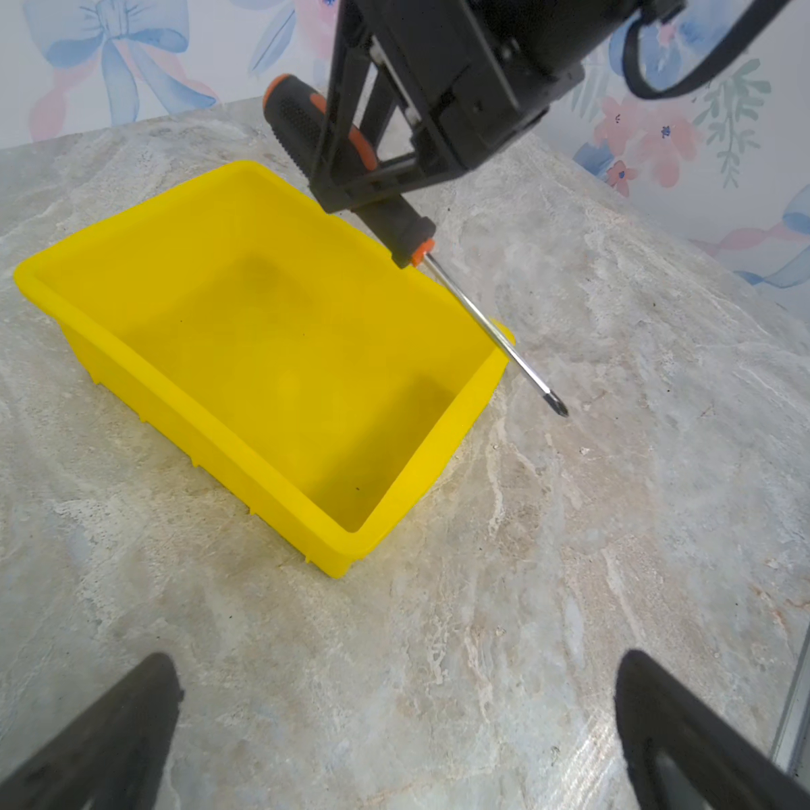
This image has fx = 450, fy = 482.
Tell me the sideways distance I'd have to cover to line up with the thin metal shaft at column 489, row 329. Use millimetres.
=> Probably 56 millimetres right.
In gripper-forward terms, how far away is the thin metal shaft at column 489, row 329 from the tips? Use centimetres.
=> Around 19.3 centimetres forward.
